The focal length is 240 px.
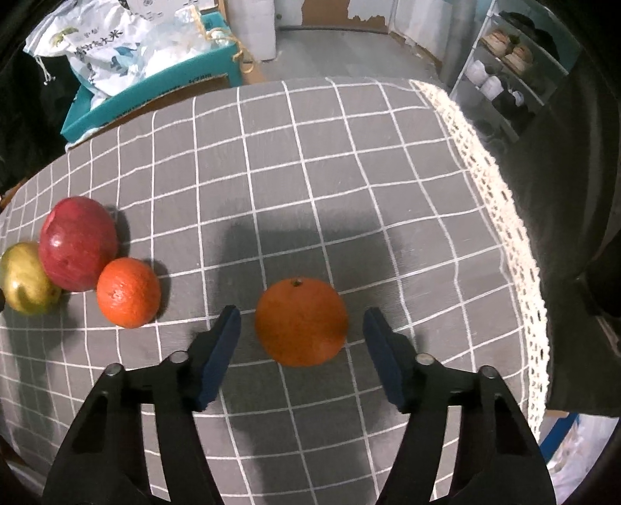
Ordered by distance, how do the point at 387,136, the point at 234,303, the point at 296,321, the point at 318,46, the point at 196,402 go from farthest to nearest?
the point at 318,46
the point at 387,136
the point at 234,303
the point at 296,321
the point at 196,402

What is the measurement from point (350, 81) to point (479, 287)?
7.47 inches

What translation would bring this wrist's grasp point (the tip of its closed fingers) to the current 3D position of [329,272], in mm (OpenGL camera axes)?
(17, 24, -16)

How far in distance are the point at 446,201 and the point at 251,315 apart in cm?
15.2

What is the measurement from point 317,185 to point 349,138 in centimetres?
4.8

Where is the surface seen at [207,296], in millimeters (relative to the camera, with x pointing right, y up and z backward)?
(-59, -29, -143)

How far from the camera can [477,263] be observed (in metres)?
0.126

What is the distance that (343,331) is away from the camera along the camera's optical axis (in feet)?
0.343

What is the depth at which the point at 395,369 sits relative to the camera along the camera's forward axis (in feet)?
0.237

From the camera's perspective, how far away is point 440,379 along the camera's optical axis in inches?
2.41

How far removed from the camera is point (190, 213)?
6.26 inches

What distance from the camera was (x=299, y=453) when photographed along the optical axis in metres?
0.108

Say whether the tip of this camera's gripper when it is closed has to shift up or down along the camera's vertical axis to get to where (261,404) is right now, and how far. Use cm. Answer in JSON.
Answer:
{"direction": "down", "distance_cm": 5.5}

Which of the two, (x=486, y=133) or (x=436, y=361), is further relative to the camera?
(x=486, y=133)

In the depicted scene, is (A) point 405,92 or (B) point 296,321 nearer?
(B) point 296,321

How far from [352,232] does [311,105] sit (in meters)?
0.107

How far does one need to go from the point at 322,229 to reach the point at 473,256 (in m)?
0.104

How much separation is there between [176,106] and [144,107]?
0.217 metres

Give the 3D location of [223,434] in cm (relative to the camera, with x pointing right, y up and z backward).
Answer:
(-4.8, -11.4, -11.2)

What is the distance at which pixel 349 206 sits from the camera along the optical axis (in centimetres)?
15.5

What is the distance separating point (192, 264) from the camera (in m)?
0.150

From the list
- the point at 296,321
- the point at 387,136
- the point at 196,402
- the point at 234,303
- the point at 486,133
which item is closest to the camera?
the point at 196,402

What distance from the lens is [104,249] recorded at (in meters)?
0.120

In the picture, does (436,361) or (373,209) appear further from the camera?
(373,209)

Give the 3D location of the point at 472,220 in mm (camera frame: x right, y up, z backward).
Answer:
(120, 22, -135)

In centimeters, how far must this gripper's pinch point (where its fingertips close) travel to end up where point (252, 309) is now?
3.2

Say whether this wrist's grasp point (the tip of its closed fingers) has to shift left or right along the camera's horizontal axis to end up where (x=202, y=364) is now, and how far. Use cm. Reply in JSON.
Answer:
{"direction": "left", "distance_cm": 3.5}
